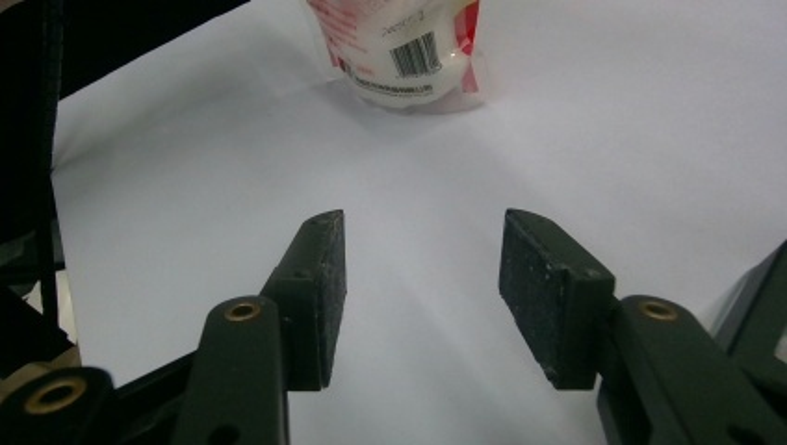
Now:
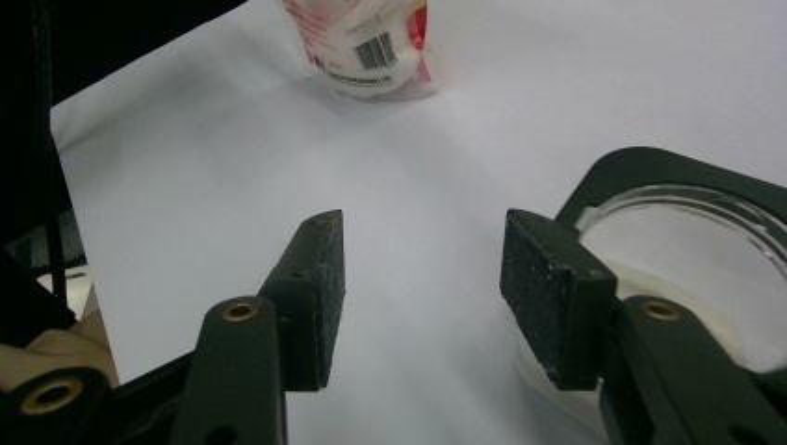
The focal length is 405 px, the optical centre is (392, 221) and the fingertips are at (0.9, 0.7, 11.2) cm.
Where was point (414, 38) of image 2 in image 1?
[462, 39]
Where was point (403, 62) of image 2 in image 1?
[448, 68]
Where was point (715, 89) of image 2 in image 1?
out of view
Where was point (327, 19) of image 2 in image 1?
[358, 15]
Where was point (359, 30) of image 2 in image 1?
[397, 29]
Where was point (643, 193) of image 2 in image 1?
out of view
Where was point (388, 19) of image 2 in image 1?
[433, 16]
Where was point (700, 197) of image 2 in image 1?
out of view
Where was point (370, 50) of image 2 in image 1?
[410, 54]
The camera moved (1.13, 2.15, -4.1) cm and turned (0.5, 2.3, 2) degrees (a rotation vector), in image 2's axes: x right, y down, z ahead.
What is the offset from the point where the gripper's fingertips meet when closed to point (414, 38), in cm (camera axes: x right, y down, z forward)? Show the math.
Same point in image 1: (462, 39)
Lens distortion: small
Corrected for the turn = (462, 39) rotated by (-0.5, -2.3, -2) degrees = (439, 42)
Shift in x = 439 - 414 = 25 px
Pixels from centre = 439 - 392 = 47 px
Depth = (focal length · move right - pixels from centre · move ahead) / shift = (405 · 1.13 - 47 · (-4.1)) / 25 = (457.65 - (-192.7)) / 25 = 650.35 / 25 = 26.0 cm
Right of the camera ≈ 1.4 cm
Down from the camera ≈ -11.9 cm
From the fingertips = (right, down, depth) - fingertips = (1.4, -11.9, 26.0) - (0.9, 0.7, 11.2) = (0.5, -12.6, 14.8) cm
Is that point where the fingertips would close? no
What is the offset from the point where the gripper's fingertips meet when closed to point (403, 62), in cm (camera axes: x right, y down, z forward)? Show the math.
Same point in image 1: (448, 68)
Lens distortion: small
Corrected for the turn = (448, 68) rotated by (-0.5, -2.3, -2) degrees = (426, 71)
Shift in x = 426 - 403 = 23 px
Pixels from centre = 426 - 392 = 34 px
Depth = (focal length · move right - pixels from centre · move ahead) / shift = (405 · 1.13 - 34 · (-4.1)) / 23 = (457.65 - (-139.4)) / 23 = 597.05 / 23 = 26.0 cm
Right of the camera = (x - centre x) · depth / focal length = (403 - 392) · 26.0 / 405 = 0.7 cm
Down from the camera = (y - centre y) · depth / focal length = (62 - 221) · 26.0 / 405 = -10.2 cm
From the fingertips = (right, down, depth) - fingertips = (0.7, -10.2, 26.0) - (0.9, 0.7, 11.2) = (-0.2, -10.9, 14.8) cm
Is that point where the fingertips would close? no
